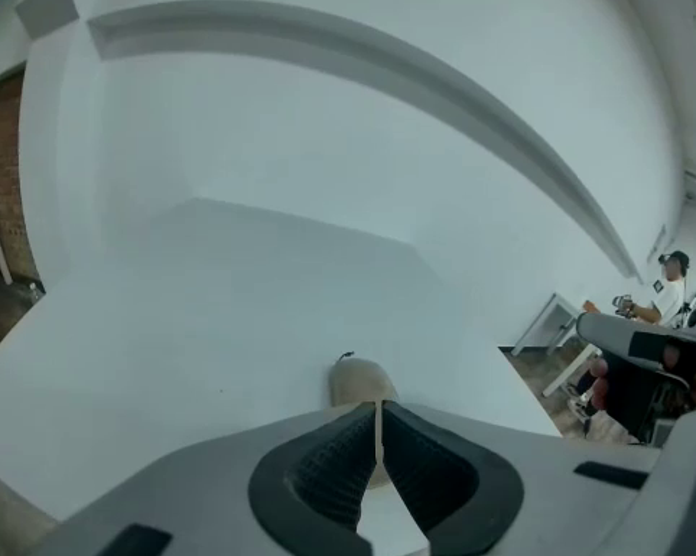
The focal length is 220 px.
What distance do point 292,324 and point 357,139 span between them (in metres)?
0.789

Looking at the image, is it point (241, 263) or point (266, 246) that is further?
point (266, 246)

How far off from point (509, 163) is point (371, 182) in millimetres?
759

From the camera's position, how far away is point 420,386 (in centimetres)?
34.6

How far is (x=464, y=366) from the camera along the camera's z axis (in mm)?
408

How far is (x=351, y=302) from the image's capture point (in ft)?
1.703

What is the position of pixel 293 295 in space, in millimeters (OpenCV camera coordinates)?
(-123, 38, 491)

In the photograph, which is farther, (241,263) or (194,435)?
(241,263)

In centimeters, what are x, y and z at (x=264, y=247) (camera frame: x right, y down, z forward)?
(-24.8, -9.1, 64.2)

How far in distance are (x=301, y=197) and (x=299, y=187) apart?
0.142 feet

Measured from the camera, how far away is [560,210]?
106.9 centimetres

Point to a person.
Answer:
(669, 286)

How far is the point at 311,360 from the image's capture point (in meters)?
0.353

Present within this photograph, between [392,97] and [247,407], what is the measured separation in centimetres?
107.6

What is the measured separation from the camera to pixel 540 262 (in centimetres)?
128.1

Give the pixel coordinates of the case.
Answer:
(360,384)

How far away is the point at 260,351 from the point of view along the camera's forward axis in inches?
13.53

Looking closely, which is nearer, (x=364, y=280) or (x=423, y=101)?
(x=364, y=280)

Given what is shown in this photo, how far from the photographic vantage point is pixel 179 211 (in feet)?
2.320
